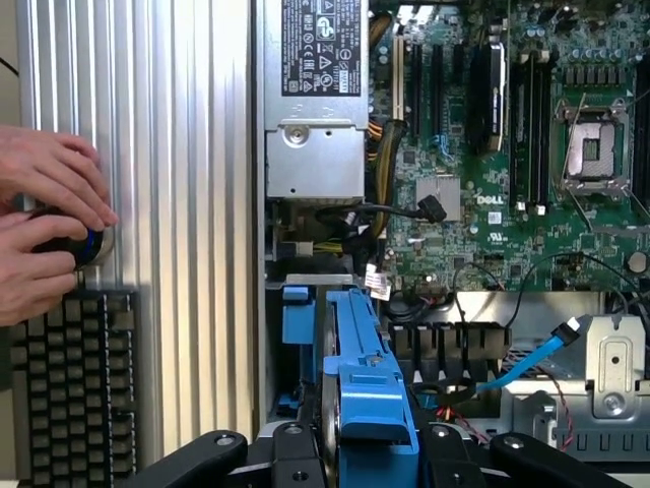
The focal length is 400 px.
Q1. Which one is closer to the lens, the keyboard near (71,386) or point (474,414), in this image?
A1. point (474,414)

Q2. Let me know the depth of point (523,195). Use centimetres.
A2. 39.0

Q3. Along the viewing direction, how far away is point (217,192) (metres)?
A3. 0.426

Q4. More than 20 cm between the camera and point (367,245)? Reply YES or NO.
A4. YES

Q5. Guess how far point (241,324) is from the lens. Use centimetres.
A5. 43.2

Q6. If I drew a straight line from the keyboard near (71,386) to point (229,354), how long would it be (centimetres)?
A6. 15.8

